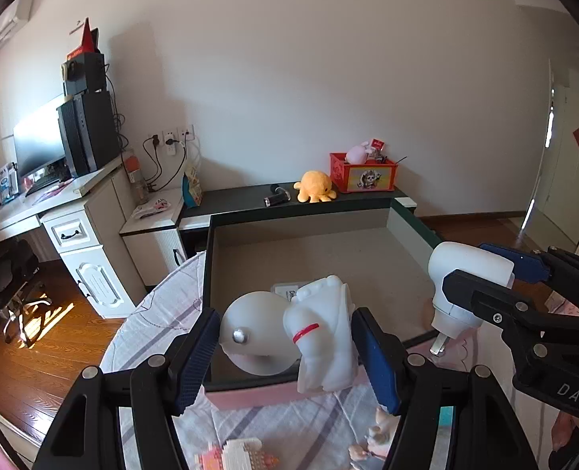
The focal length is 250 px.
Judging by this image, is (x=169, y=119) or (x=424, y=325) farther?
(x=169, y=119)

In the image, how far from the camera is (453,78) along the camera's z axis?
1147 mm

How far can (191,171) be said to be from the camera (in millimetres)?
1136

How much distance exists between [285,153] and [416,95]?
36.45 inches

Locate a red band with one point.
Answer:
(306, 331)

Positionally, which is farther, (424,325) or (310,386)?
(424,325)

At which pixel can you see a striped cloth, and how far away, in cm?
[162,304], 26.0 cm

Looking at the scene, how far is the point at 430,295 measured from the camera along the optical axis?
10.43 inches

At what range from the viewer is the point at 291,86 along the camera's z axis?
3.624 feet

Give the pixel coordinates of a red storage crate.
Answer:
(363,172)

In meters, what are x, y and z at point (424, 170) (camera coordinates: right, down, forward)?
(0.955, -0.465, 1.504)

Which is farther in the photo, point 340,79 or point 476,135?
point 476,135

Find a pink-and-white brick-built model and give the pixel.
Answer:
(235, 464)

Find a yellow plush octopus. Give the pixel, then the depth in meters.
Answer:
[314, 186], 1.115 meters

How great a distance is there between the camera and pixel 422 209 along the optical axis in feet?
5.541

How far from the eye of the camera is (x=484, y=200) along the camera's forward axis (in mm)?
1770

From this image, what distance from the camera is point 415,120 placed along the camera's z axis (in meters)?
1.298

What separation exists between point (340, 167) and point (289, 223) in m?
0.974

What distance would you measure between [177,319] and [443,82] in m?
1.855

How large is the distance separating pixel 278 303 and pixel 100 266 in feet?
3.609

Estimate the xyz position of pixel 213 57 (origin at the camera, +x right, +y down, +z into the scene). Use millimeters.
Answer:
(-369, -891, 945)

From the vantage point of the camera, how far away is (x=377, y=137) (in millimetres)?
1334
